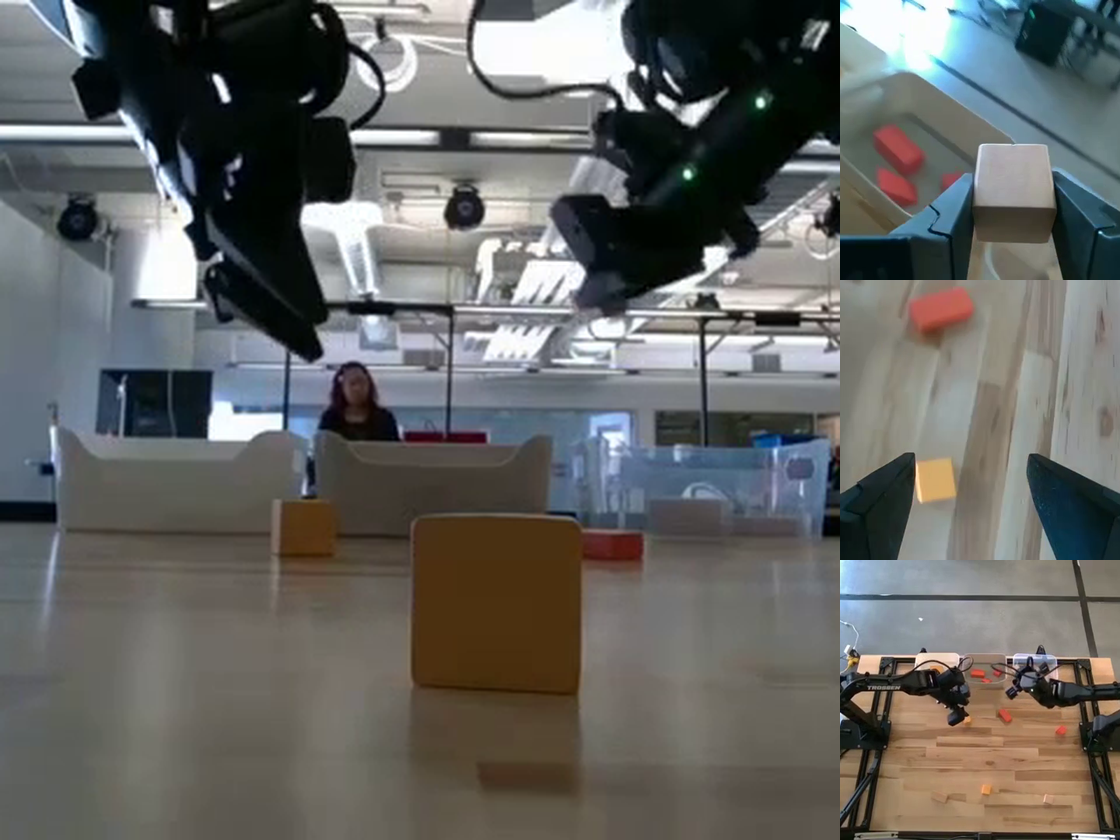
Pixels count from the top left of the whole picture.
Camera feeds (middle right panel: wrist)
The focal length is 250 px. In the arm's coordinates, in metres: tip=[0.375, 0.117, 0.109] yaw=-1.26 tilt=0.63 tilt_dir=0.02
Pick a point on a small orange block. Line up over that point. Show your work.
Small orange block: pixel (935, 479)
Where the gripper would land: (943, 475)
Gap right in the image ≈ -0.006 m
Gap up in the image ≈ -0.003 m
Image right, in the arm's axes = (cos(yaw), sin(yaw)) = (cos(-1.26), sin(-1.26)) = (0.306, -0.952)
Image up, in the arm's axes = (-sin(yaw), cos(yaw)) = (0.952, 0.306)
Move = gap right · image right + gap up · image up = -0.006 · (0.306, -0.952) + (-0.003) · (0.952, 0.306) = (-0.005, 0.005) m
New position = tip + move = (0.375, 0.117) + (-0.005, 0.005) = (0.370, 0.122) m
Distance to move = √((-0.005)² + 0.005²) = 0.007 m
Already lined up (within 0.02 m)? 0.007 < 0.02, so yes
